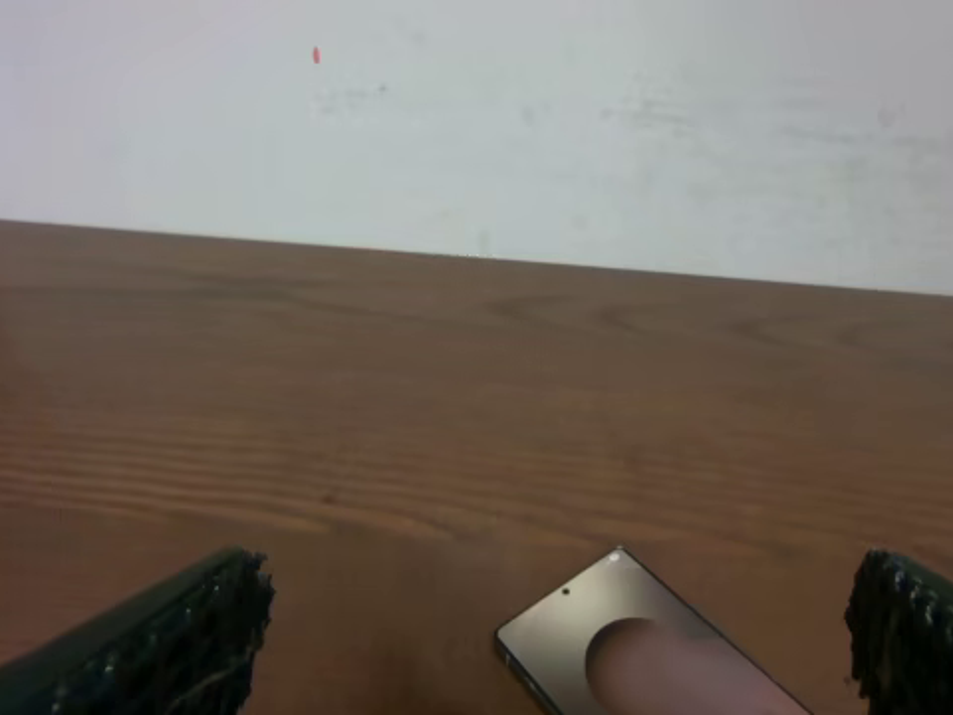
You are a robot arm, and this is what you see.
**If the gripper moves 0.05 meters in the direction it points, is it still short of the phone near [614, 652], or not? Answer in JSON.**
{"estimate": true}

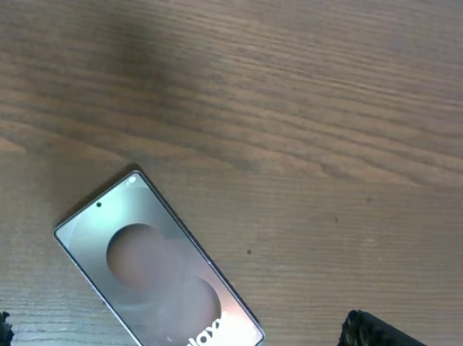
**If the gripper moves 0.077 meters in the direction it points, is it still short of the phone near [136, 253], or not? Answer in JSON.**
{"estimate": true}

